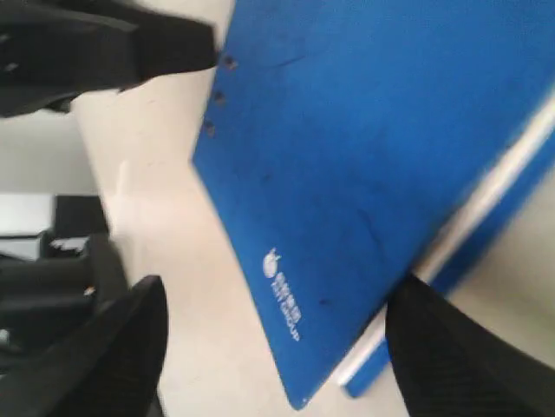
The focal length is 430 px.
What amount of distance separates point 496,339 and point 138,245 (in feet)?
1.266

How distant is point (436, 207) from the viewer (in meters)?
0.101

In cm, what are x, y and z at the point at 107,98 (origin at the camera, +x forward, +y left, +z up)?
(56.5, 22.2, 12.0)

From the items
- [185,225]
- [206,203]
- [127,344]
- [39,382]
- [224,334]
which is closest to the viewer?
[39,382]

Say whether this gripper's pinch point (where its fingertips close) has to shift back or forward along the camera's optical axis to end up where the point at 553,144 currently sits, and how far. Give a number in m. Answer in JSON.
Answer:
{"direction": "back", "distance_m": 0.018}

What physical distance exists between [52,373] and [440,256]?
10.3 cm

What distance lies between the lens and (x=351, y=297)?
0.120 metres

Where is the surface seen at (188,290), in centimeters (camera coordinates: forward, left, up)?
(30.6, 6.3, -7.2)

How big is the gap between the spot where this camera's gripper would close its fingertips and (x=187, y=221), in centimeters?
20.0

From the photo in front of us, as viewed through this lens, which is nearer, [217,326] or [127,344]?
[127,344]

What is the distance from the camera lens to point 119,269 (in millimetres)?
469

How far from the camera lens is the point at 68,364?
7.4cm

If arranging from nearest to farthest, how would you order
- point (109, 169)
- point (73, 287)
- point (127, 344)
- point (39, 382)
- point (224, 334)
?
point (39, 382), point (127, 344), point (224, 334), point (73, 287), point (109, 169)

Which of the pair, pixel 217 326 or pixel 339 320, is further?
pixel 217 326

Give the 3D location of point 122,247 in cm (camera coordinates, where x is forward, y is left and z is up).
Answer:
(48.1, 17.2, -6.4)

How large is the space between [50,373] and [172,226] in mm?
271

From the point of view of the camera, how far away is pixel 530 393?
0.063 metres

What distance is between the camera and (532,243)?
10.8 cm

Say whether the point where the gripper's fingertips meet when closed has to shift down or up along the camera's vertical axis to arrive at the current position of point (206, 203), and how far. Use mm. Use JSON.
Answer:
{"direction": "up", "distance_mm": 23}

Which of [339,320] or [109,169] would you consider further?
[109,169]

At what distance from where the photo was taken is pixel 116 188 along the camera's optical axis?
511 millimetres

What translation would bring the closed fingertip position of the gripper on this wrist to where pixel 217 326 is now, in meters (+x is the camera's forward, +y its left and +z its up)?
(0.144, 0.036, -0.052)

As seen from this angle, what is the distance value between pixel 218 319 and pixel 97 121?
46.0 centimetres

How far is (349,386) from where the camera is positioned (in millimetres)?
164

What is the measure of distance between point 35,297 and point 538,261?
0.451 metres

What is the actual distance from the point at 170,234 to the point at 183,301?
0.183 feet

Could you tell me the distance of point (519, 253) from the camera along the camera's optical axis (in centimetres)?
11.1
